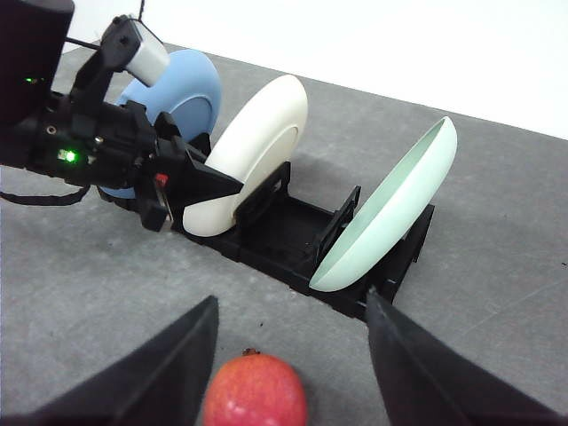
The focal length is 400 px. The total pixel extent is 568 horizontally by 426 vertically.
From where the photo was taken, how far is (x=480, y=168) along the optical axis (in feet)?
1.94

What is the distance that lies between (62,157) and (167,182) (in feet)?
0.26

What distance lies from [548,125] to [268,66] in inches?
20.92

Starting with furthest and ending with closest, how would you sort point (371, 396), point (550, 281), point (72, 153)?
point (550, 281), point (371, 396), point (72, 153)

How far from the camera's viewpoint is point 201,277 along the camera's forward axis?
442 millimetres

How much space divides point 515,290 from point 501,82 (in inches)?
14.90

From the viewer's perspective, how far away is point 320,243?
1.276ft

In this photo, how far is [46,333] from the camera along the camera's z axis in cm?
39.2

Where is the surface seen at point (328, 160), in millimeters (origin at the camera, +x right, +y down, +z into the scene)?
(56, -78, 607)

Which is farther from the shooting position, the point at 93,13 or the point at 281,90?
the point at 93,13

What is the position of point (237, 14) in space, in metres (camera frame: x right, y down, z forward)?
(-0.109, -0.398, 0.813)

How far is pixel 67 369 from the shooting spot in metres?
0.36

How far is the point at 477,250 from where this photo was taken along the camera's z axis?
474mm

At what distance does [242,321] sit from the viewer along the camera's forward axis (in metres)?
0.40

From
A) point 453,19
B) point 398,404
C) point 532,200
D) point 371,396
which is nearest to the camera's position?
point 398,404

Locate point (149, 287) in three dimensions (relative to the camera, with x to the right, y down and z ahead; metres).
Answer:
(-0.152, 0.082, 0.431)

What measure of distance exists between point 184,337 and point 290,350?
0.30 m

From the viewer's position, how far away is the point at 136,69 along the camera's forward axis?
0.952ft

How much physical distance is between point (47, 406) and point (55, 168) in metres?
0.28

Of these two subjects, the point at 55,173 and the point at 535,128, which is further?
the point at 535,128

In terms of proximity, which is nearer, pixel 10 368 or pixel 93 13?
pixel 10 368

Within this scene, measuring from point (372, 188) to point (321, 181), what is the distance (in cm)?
7.1

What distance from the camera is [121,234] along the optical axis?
0.49m
